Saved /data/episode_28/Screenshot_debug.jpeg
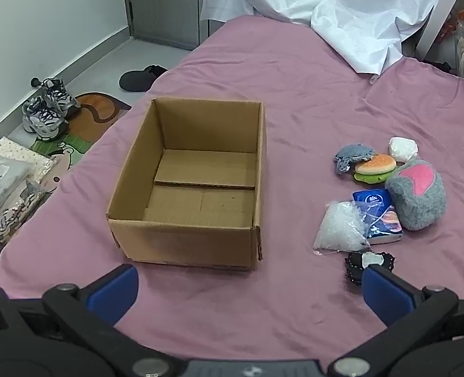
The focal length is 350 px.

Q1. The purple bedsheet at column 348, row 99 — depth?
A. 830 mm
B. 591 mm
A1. B

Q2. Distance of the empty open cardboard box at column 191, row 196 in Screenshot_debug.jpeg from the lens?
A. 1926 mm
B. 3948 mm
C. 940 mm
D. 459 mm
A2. D

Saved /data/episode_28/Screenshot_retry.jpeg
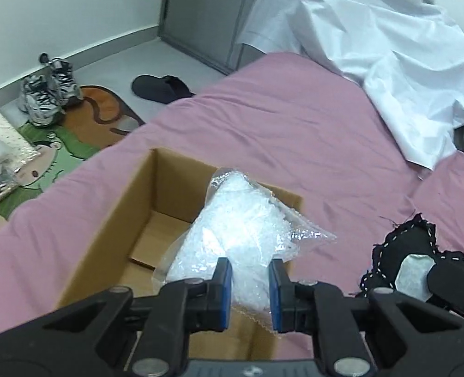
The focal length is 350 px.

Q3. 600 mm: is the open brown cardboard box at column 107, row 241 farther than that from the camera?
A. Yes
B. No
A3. B

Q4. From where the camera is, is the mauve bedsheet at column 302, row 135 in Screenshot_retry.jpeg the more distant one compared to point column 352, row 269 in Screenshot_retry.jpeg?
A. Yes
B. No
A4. A

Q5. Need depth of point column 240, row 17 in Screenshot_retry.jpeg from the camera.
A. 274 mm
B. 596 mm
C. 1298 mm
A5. C

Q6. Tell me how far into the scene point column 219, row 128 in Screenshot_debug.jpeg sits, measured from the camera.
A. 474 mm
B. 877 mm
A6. A

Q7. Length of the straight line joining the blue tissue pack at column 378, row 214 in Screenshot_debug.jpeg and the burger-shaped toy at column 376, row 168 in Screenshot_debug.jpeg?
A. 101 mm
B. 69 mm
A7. B

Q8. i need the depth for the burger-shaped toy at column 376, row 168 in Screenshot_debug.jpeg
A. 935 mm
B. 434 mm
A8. B

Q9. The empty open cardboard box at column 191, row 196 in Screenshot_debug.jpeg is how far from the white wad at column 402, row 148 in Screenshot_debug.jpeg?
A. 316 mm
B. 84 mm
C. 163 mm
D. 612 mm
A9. A

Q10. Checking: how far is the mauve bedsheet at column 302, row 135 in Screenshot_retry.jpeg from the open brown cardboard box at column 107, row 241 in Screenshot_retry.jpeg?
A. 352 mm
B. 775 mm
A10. A

